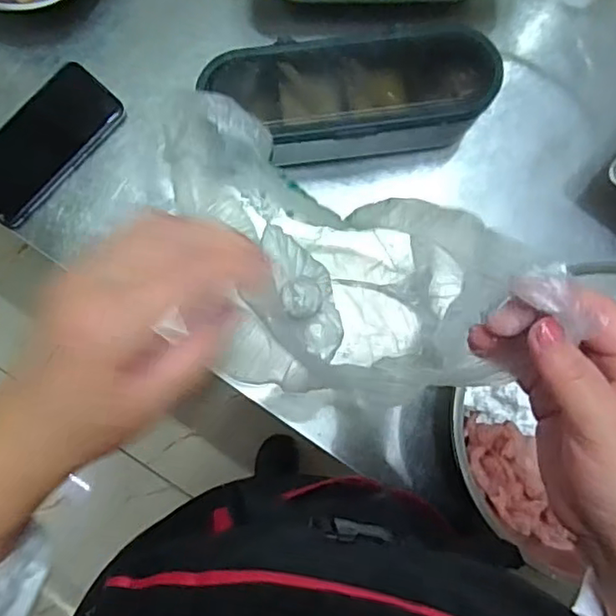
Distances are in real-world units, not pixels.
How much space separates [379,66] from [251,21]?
0.526 feet

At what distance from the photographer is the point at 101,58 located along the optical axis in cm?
58.6

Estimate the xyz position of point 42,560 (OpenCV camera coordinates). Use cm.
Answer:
(-14.1, 13.3, 31.0)

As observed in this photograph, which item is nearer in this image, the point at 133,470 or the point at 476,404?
the point at 476,404

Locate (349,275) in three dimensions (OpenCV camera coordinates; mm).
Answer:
(38, -31, 576)

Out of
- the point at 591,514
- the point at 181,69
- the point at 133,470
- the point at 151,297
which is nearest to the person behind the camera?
the point at 151,297

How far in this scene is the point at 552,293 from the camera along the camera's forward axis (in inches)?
10.87

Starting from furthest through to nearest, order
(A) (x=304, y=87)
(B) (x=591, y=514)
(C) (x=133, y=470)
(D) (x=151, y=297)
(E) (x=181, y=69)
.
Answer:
(C) (x=133, y=470), (E) (x=181, y=69), (A) (x=304, y=87), (B) (x=591, y=514), (D) (x=151, y=297)

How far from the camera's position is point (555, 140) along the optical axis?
59.7 cm

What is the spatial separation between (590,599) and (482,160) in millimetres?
404

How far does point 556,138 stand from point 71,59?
482 mm

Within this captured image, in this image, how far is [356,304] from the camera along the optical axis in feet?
1.885

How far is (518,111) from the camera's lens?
0.597 metres

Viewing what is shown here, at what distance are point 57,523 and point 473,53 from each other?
1.173 metres

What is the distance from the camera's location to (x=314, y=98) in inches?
21.07

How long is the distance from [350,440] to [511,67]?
1.310ft

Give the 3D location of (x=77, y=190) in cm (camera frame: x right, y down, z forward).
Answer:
(-22.4, -11.3, 56.9)

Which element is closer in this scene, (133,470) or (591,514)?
(591,514)

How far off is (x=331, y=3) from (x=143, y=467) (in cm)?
99.5

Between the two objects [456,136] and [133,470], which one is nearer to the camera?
[456,136]

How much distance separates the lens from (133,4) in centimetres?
60.0

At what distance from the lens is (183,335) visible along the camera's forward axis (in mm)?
247

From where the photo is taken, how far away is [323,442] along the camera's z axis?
0.567 metres
